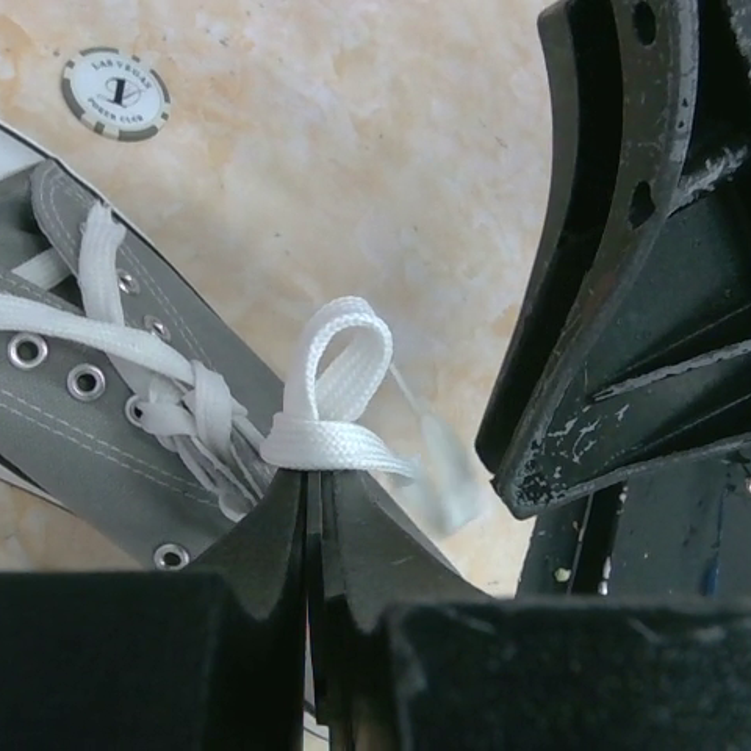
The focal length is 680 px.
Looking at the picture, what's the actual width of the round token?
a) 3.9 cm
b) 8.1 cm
a
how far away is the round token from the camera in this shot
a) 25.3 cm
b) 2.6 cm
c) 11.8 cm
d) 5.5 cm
a
